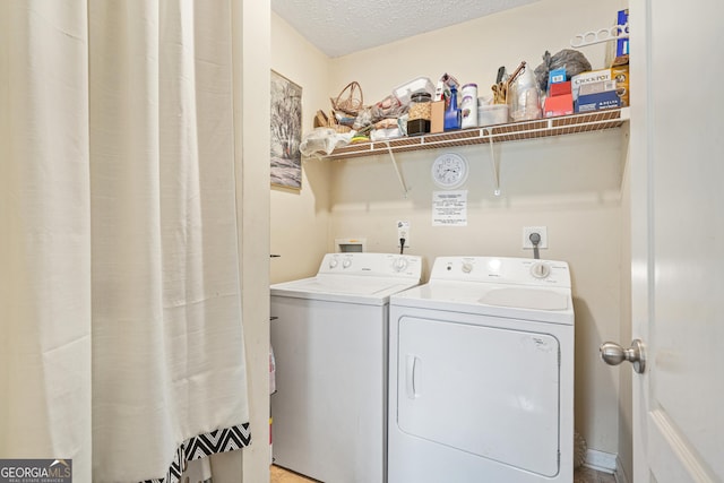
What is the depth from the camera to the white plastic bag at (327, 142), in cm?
209.8
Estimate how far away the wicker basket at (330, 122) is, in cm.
230.5
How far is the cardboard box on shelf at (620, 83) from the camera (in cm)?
144.3
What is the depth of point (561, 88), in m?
1.574
